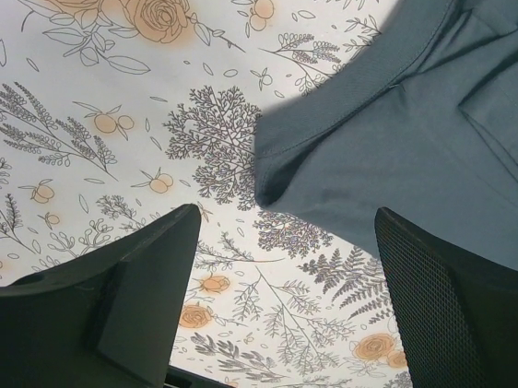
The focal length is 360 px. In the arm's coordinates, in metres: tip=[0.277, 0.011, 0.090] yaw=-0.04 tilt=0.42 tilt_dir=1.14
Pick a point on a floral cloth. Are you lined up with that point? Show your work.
Floral cloth: pixel (146, 55)
Spot straight below the gripper: (264, 143)
Error right in the picture ≈ -0.059 m
Error up in the picture ≈ 0.052 m
Picture right, in the arm's axes = (cos(yaw), sin(yaw)) = (cos(-0.04), sin(-0.04)) = (0.999, -0.040)
Picture up, in the arm's axes = (-sin(yaw), cos(yaw)) = (0.040, 0.999)
Move = error right * picture right + error up * picture up = -0.059 * (0.999, -0.040) + 0.052 * (0.040, 0.999) = (-0.057, 0.054) m
Target = tip + move = (0.277, 0.011) + (-0.057, 0.054) = (0.220, 0.065) m
Length of the move = sqrt((-0.057)^2 + 0.054^2) = 0.079 m
Lined up (within 0.02 m)? 0.079 >= 0.02, so no
